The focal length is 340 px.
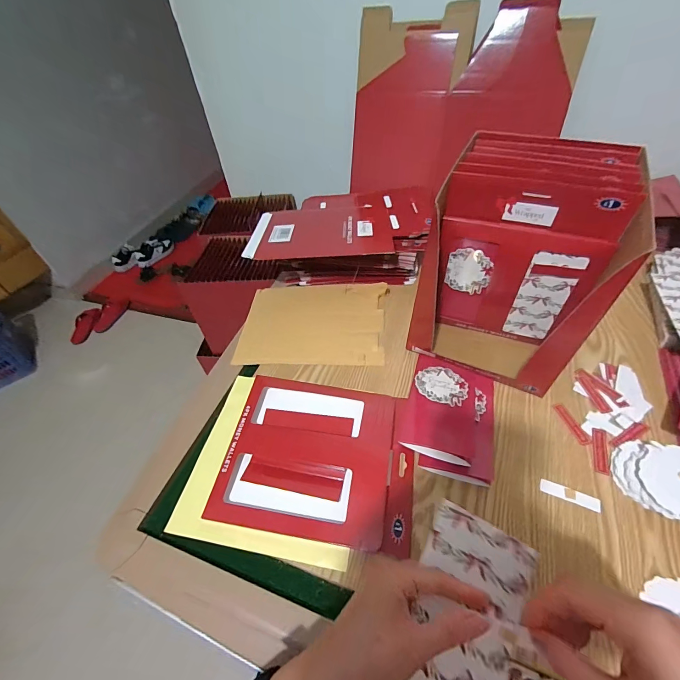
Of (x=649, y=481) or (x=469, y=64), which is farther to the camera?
(x=469, y=64)

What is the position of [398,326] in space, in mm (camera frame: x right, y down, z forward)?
(97, -23, 559)

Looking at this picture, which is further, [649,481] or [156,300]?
[156,300]

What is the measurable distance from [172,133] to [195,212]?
1.135 ft

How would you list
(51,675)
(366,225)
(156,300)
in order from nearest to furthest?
(366,225), (51,675), (156,300)

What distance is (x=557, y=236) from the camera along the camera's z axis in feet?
1.271

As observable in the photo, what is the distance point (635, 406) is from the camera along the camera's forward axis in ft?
1.424

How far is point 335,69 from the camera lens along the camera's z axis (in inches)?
43.07

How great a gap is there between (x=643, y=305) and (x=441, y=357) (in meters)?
0.350

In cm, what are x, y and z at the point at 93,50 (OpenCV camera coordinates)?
(-84.5, -99.1, 116.8)

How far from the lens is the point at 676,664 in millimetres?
175

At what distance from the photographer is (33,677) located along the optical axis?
733 millimetres

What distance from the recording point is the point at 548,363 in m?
0.414

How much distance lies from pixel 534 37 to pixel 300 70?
2.287 ft

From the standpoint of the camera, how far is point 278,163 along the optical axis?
3.524 ft

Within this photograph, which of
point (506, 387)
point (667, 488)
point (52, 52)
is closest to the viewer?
point (667, 488)

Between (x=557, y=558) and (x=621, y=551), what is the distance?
63 millimetres

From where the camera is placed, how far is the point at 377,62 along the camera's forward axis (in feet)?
2.131

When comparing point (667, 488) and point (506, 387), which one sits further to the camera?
point (506, 387)

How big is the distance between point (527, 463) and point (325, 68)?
48.61 inches

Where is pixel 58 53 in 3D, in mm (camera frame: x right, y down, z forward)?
(-877, -890, 1061)

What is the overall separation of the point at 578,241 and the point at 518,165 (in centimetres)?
12.3

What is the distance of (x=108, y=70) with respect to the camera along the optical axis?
1239mm
